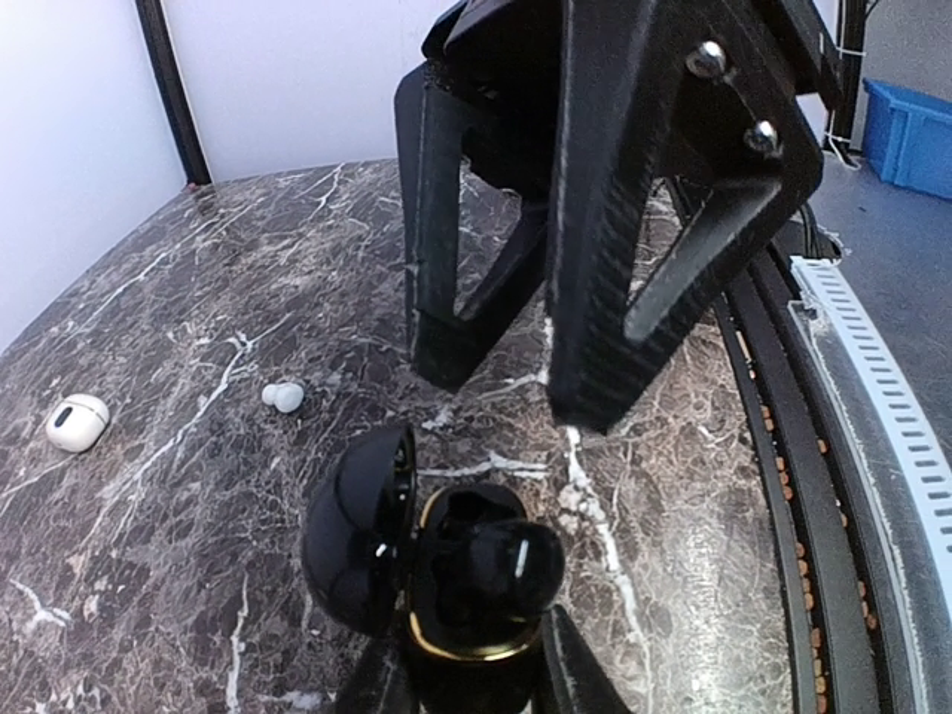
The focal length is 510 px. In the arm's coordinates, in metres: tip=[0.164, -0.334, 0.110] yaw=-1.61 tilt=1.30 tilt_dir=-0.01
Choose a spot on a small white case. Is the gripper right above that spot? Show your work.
Small white case: at (78, 423)
Where the gripper would land: (476, 630)
Error right in the image ≈ -0.279 m
Error up in the image ≈ 0.151 m
Image right, in the arm's axes = (cos(yaw), sin(yaw)) = (cos(-1.61), sin(-1.61)) = (-0.039, -0.999)
Image up, in the arm's axes = (-sin(yaw), cos(yaw)) = (0.999, -0.039)
Move = error right × image right + error up × image up = -0.279 × (-0.039, -0.999) + 0.151 × (0.999, -0.039) = (0.162, 0.273) m
Goal = tip + move = (0.164, -0.334) + (0.162, 0.273) = (0.326, -0.061) m
Length of the move = √(0.162² + 0.273²) = 0.317 m
Lined up (within 0.02 m)? 0.317 ≥ 0.02, so no
